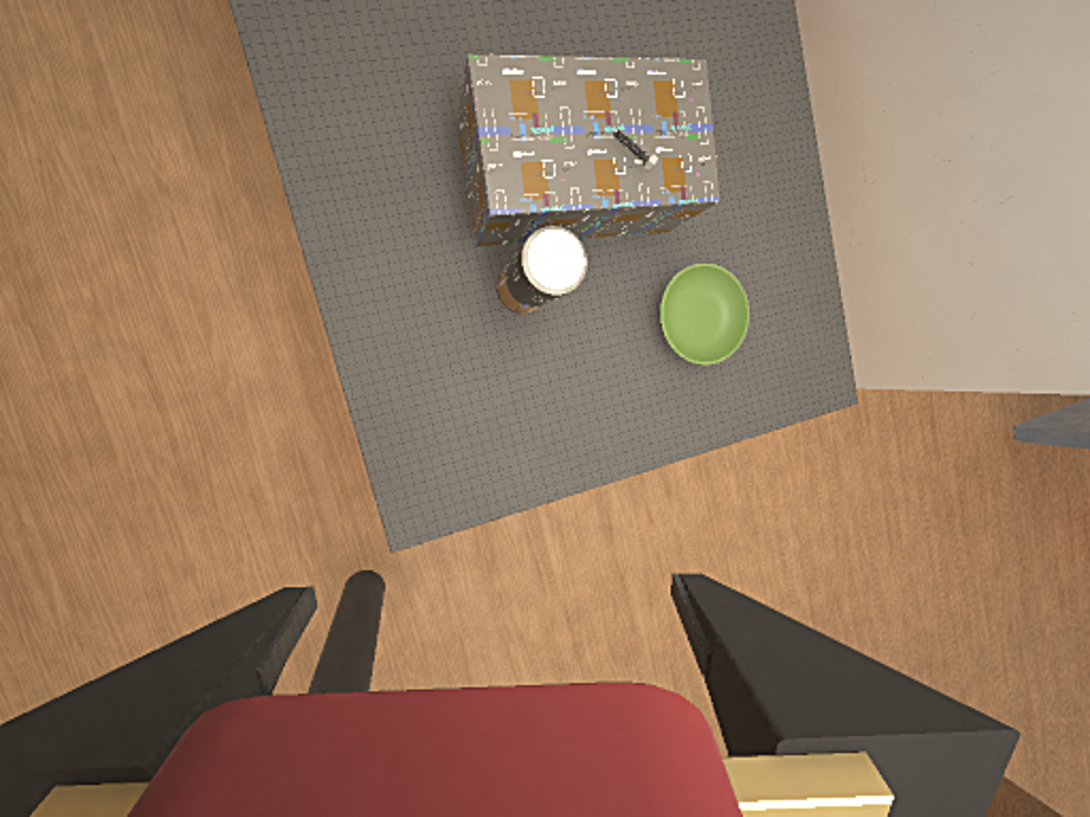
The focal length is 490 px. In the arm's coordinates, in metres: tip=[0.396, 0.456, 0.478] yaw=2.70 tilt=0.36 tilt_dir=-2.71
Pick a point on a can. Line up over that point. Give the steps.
Can: pixel (541, 271)
Where the gripper would land: (433, 420)
Error right in the picture ≈ 0.083 m
Error up in the picture ≈ 0.123 m
Picture right, in the arm's axes = (cos(yaw), sin(yaw)) = (cos(2.70), sin(2.70)) = (-0.904, 0.427)
Picture up, in the arm's axes = (-sin(yaw), cos(yaw)) = (-0.427, -0.904)
Move = error right · picture right + error up · picture up = 0.083 · (-0.904, 0.427) + 0.123 · (-0.427, -0.904) = (-0.128, -0.076) m
Target = tip + move = (0.396, 0.456) + (-0.128, -0.076) = (0.268, 0.380) m
Length of the move = √((-0.128)² + (-0.076)²) = 0.149 m
Lined up to begin with (within 0.02 m)? 0.149 ≥ 0.02, so no
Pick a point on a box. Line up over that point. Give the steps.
Box: pixel (575, 147)
Where the gripper would land: (433, 420)
Error right in the picture ≈ 0.126 m
Error up in the picture ≈ 0.234 m
Picture right, in the arm's axes = (cos(yaw), sin(yaw)) = (cos(2.70), sin(2.70)) = (-0.904, 0.427)
Picture up, in the arm's axes = (-sin(yaw), cos(yaw)) = (-0.427, -0.904)
Move = error right · picture right + error up · picture up = 0.126 · (-0.904, 0.427) + 0.234 · (-0.427, -0.904) = (-0.214, -0.158) m
Target = tip + move = (0.396, 0.456) + (-0.214, -0.158) = (0.182, 0.298) m
Length of the move = √((-0.214)² + (-0.158)²) = 0.266 m
Lined up to begin with (within 0.02 m)? 0.266 ≥ 0.02, so no
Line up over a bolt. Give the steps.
Bolt: pixel (637, 149)
Where the gripper would land: (433, 420)
Error right in the picture ≈ 0.179 m
Error up in the picture ≈ 0.233 m
Picture right, in the arm's axes = (cos(yaw), sin(yaw)) = (cos(2.70), sin(2.70)) = (-0.904, 0.427)
Picture up, in the arm's axes = (-sin(yaw), cos(yaw)) = (-0.427, -0.904)
Move = error right · picture right + error up · picture up = 0.179 · (-0.904, 0.427) + 0.233 · (-0.427, -0.904) = (-0.261, -0.134) m
Target = tip + move = (0.396, 0.456) + (-0.261, -0.134) = (0.135, 0.322) m
Length of the move = √((-0.261)² + (-0.134)²) = 0.293 m
Lined up to begin with (within 0.02 m)? 0.293 ≥ 0.02, so no
